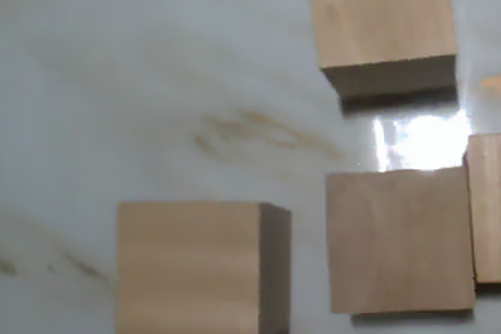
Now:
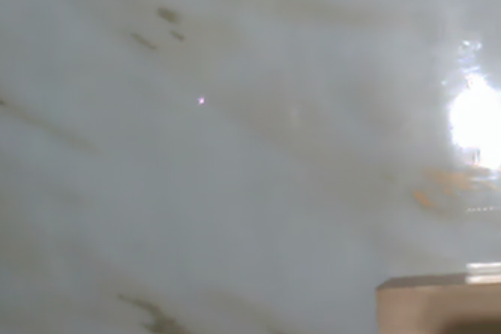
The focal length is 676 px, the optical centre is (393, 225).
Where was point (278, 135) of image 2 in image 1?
[79, 80]
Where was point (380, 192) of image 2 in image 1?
[165, 135]
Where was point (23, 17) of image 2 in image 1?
out of view
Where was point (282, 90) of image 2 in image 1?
[85, 40]
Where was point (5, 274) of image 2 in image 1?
out of view
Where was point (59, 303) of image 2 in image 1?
out of view
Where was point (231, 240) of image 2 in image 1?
[32, 171]
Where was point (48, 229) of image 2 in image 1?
out of view
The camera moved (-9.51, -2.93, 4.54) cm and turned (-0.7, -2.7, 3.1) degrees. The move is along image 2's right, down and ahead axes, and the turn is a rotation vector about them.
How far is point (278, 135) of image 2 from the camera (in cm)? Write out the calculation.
In image 1: (79, 80)
Lens distortion: small
Corrected for the turn = (79, 80) rotated by (0.7, 2.7, -3.1) degrees = (109, 90)
Parallax in x = 109 - 278 = -169 px
Pixels from centre = 109 - 393 = -284 px
Depth = (focal length × move right - pixels from centre × move ahead) / parallax = (676 × (-9.51) - (-284) × 4.54) / (-169) = (-6428.76 - (-1289.36)) / (-169) = -5139.4 / (-169) = 30.4 cm
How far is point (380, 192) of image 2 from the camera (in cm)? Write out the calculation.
In image 1: (165, 135)
Lens distortion: small
Corrected for the turn = (165, 135) rotated by (0.7, 2.7, -3.1) degrees = (195, 139)
Parallax in x = 195 - 380 = -185 px
Pixels from centre = 195 - 393 = -198 px
Depth = (focal length × move right - pixels from centre × move ahead) / parallax = (676 × (-9.51) - (-198) × 4.54) / (-185) = (-6428.76 - (-898.92)) / (-185) = -5529.84 / (-185) = 29.9 cm
